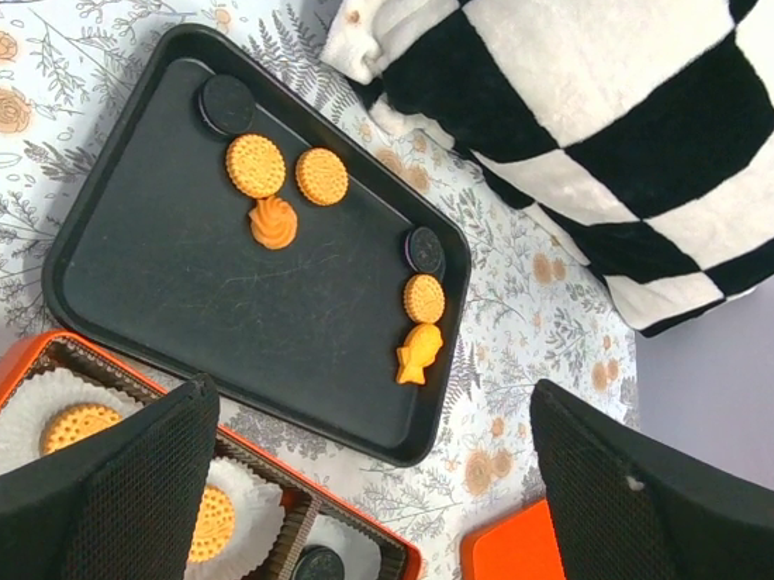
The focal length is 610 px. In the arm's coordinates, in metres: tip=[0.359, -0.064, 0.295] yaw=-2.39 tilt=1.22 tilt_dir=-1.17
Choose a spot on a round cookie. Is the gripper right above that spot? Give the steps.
Round cookie: at (85, 418)
Where the gripper would land: (54, 411)
Error right in the picture ≈ 0.014 m
Error up in the picture ≈ -0.004 m
Picture right, in the arm's axes = (cos(yaw), sin(yaw)) = (cos(-2.39), sin(-2.39)) = (-0.731, -0.683)
Picture up, in the arm's axes = (-sin(yaw), cos(yaw)) = (0.683, -0.731)
Move = error right × picture right + error up × picture up = 0.014 × (-0.731, -0.683) + (-0.004) × (0.683, -0.731) = (-0.013, -0.007) m
Goal = tip + move = (0.359, -0.064) + (-0.013, -0.007) = (0.346, -0.071) m
Length of the move = √((-0.013)² + (-0.007)²) = 0.015 m
Lined up (within 0.02 m)? 0.015 < 0.02, so yes
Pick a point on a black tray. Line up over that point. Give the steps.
Black tray: at (283, 320)
Where the gripper would land: (54, 411)
Error right in the picture ≈ 0.159 m
Error up in the picture ≈ 0.075 m
Picture right, in the arm's axes = (cos(yaw), sin(yaw)) = (cos(-2.39), sin(-2.39)) = (-0.731, -0.683)
Picture up, in the arm's axes = (-sin(yaw), cos(yaw)) = (0.683, -0.731)
Move = error right × picture right + error up × picture up = 0.159 × (-0.731, -0.683) + 0.075 × (0.683, -0.731) = (-0.065, -0.163) m
Goal = tip + move = (0.359, -0.064) + (-0.065, -0.163) = (0.294, -0.227) m
Length of the move = √((-0.065)² + (-0.163)²) = 0.175 m
Lined up already (within 0.02 m)? 0.175 ≥ 0.02, so no
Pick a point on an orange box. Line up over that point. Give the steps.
Orange box: at (55, 351)
Where the gripper would land: (54, 411)
Error right in the picture ≈ -0.006 m
Error up in the picture ≈ 0.033 m
Picture right, in the arm's axes = (cos(yaw), sin(yaw)) = (cos(-2.39), sin(-2.39)) = (-0.731, -0.683)
Picture up, in the arm's axes = (-sin(yaw), cos(yaw)) = (0.683, -0.731)
Move = error right × picture right + error up × picture up = -0.006 × (-0.731, -0.683) + 0.033 × (0.683, -0.731) = (0.027, -0.020) m
Goal = tip + move = (0.359, -0.064) + (0.027, -0.020) = (0.386, -0.084) m
Length of the move = √(0.027² + (-0.020)²) = 0.034 m
Lined up already (within 0.02 m)? 0.034 ≥ 0.02, so no
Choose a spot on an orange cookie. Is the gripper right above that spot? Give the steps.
Orange cookie: at (255, 162)
Where the gripper would land: (54, 411)
Error right in the picture ≈ 0.117 m
Error up in the picture ≈ 0.190 m
Picture right, in the arm's axes = (cos(yaw), sin(yaw)) = (cos(-2.39), sin(-2.39)) = (-0.731, -0.683)
Picture up, in the arm's axes = (-sin(yaw), cos(yaw)) = (0.683, -0.731)
Move = error right × picture right + error up × picture up = 0.117 × (-0.731, -0.683) + 0.190 × (0.683, -0.731) = (0.044, -0.219) m
Goal = tip + move = (0.359, -0.064) + (0.044, -0.219) = (0.403, -0.283) m
Length of the move = √(0.044² + (-0.219)²) = 0.223 m
Lined up (within 0.02 m)? 0.223 ≥ 0.02, so no
